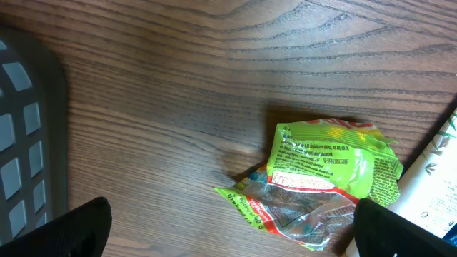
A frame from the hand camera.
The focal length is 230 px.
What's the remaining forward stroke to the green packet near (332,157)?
66 mm
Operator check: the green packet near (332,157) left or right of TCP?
right
